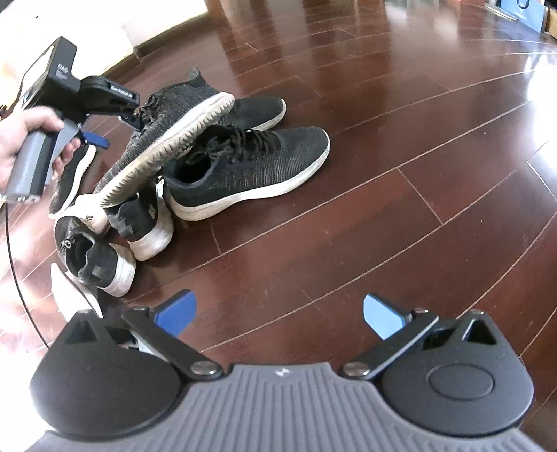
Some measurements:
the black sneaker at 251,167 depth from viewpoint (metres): 0.34
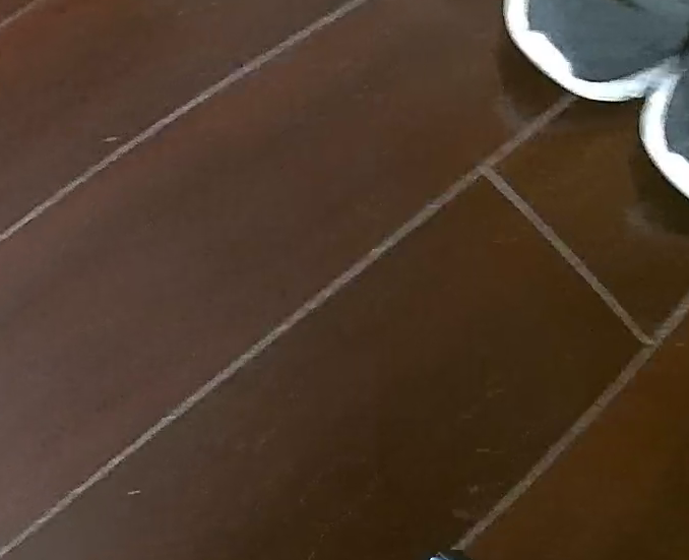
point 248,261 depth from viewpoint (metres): 0.33
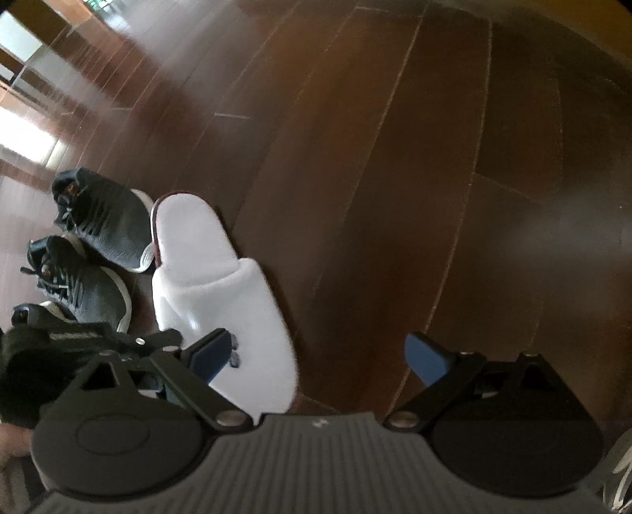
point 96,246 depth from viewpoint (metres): 0.33
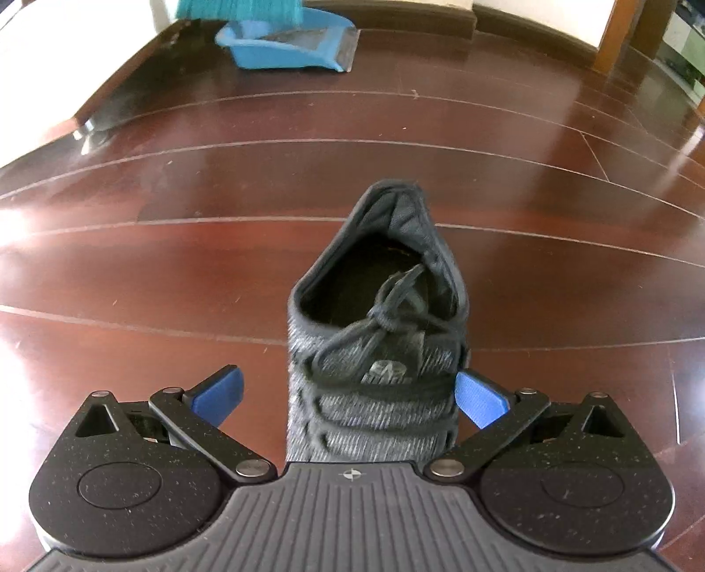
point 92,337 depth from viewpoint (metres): 0.22
